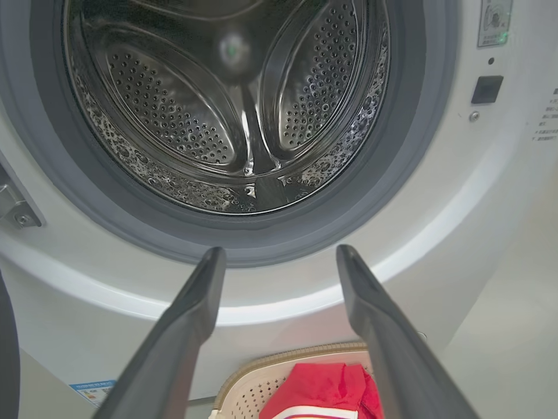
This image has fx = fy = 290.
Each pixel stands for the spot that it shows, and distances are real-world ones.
distance from point (97, 257) to point (263, 397) is roughly 300 millimeters
The additional distance from the camera to point (340, 95), beyond point (412, 28), is 333 millimeters.
From the camera, point (437, 307) is more distant than point (196, 234) by 89 millimeters.
From the look of it, point (263, 397) is 391 millimeters from the camera.
The distance from the camera to point (36, 249) comes out to 240 millimeters.
